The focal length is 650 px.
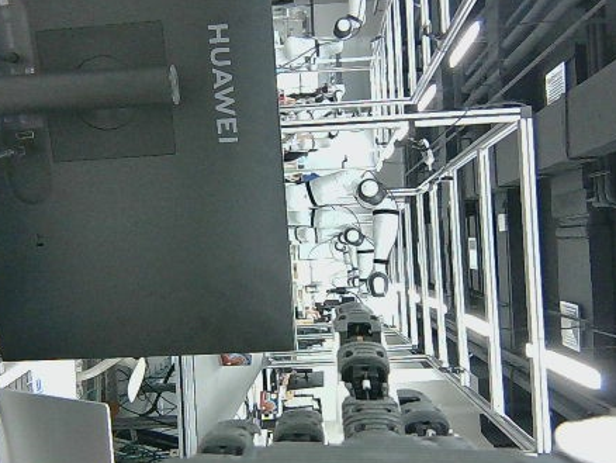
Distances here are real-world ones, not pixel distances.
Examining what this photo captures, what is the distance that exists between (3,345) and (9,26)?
333mm

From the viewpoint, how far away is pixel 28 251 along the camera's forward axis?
67.3 cm

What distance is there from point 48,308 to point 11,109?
0.736 ft

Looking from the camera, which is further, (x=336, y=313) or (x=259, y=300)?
(x=259, y=300)

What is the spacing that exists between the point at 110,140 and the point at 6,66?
0.383 ft

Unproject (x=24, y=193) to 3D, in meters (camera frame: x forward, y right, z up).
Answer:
(0.661, -0.288, 0.039)

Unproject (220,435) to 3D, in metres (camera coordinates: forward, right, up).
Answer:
(0.150, -0.021, -0.048)

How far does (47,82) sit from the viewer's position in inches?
21.88

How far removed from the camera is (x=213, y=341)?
0.677 meters

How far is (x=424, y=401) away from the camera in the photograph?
0.211 m

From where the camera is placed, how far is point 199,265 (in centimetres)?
66.0

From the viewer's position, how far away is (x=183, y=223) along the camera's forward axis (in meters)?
0.652

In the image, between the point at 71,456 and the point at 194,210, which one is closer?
the point at 194,210

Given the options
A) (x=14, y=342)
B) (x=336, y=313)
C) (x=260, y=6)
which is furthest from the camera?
(x=14, y=342)

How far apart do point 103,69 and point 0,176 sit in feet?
0.513

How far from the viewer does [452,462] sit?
0.104 meters

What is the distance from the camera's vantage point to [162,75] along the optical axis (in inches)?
22.40

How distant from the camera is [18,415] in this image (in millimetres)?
775

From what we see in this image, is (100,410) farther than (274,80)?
Yes

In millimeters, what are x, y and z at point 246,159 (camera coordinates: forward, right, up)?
(637, -59, 69)

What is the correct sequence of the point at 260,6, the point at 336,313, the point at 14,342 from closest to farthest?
the point at 336,313 → the point at 260,6 → the point at 14,342

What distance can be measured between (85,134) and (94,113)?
0.92 inches

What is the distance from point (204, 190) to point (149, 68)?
12.7 cm
